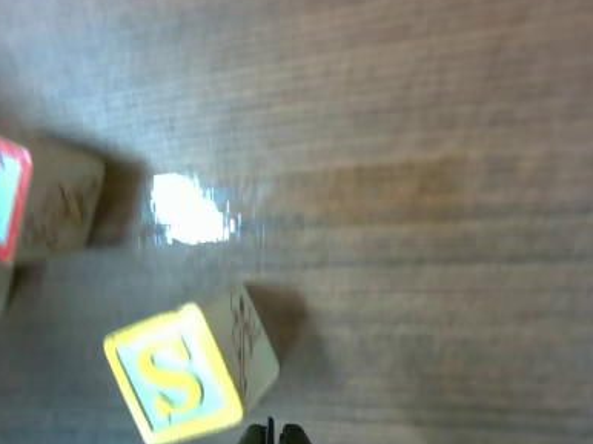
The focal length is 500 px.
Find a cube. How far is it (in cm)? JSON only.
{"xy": [192, 358], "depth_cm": 10.9}
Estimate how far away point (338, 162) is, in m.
0.130
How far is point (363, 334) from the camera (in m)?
0.135
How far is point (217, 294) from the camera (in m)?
0.145
